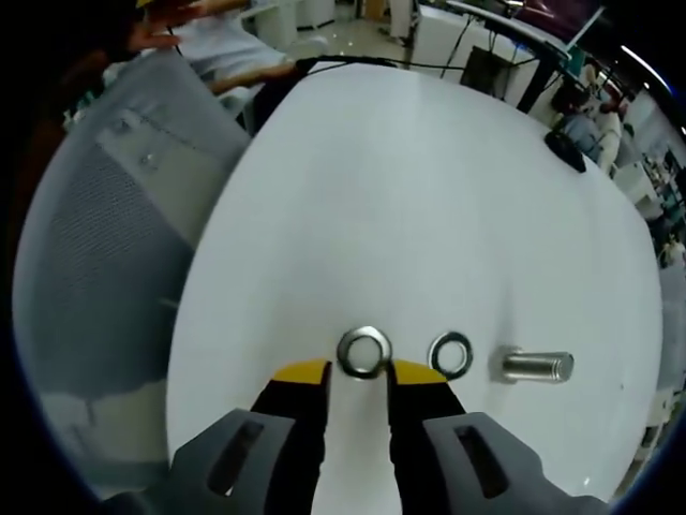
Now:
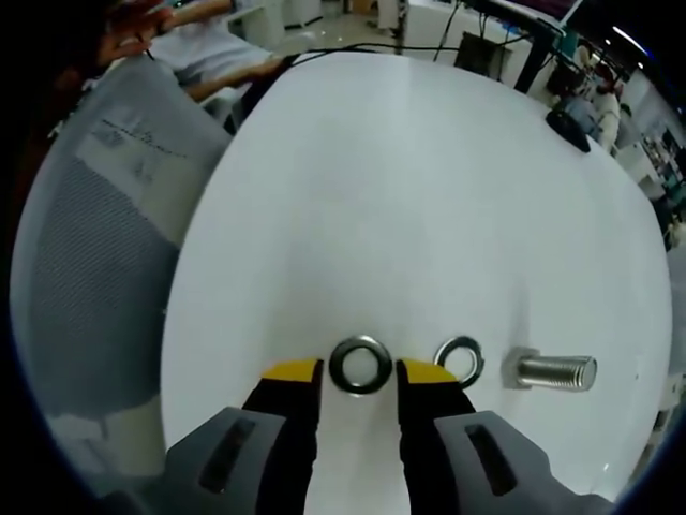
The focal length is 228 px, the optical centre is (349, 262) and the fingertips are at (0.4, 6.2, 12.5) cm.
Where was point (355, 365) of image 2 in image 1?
[359, 352]
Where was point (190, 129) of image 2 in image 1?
[211, 127]
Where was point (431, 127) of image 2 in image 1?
[436, 144]
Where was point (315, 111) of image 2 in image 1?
[330, 122]
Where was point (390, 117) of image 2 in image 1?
[399, 133]
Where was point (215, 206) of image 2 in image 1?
[234, 206]
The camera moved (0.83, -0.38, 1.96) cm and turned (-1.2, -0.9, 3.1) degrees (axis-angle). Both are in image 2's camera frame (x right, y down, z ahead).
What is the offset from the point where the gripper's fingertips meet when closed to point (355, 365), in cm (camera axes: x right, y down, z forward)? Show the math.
Match in image 1: (359, 352)
Lens distortion: too large to triangulate
Depth by eye ≈ 12.0 cm
Right of the camera ≈ 0.3 cm
Down from the camera ≈ 5.8 cm
Offset = (right, down, depth) - fingertips = (0.3, 5.8, 12.0) - (0.4, 6.2, 12.5) = (-0.1, -0.4, -0.5) cm
Would closing now pinch that exact spot? yes
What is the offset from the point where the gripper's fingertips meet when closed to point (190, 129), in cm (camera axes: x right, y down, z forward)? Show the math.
Match in image 1: (211, 127)
Lens distortion: too large to triangulate
Depth by eye ≈ 15.7 cm
Right of the camera ≈ -16.0 cm
Down from the camera ≈ -13.3 cm
Offset = (right, down, depth) - fingertips = (-16.0, -13.3, 15.7) - (0.4, 6.2, 12.5) = (-16.4, -19.5, 3.2) cm
Would closing now pinch that exact spot? no
